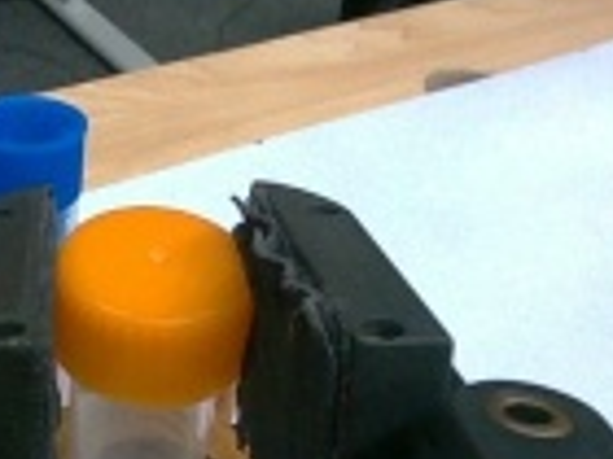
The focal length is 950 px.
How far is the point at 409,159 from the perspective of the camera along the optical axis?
1.260 ft

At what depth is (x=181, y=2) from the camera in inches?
78.31

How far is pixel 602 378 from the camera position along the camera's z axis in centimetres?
30.3

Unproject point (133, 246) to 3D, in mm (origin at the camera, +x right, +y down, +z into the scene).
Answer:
(-16, 2, 90)

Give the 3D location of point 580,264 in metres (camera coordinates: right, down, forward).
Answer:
(0.087, 0.012, 0.348)

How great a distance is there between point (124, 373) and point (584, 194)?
12.71 inches

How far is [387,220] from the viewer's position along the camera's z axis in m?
0.348

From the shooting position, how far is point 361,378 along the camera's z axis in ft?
0.246

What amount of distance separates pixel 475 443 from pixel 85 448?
4.1 centimetres

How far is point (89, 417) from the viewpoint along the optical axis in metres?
0.091

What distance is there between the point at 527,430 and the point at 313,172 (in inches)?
11.48

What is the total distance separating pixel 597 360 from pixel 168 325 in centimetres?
24.5

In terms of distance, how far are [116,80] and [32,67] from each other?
1294mm

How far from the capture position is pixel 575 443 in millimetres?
73

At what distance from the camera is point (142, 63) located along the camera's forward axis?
1.661m

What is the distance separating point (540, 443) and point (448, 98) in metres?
0.368

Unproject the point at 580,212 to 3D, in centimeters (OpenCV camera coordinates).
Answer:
(9.4, -0.6, 37.6)

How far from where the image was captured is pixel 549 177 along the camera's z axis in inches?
15.49
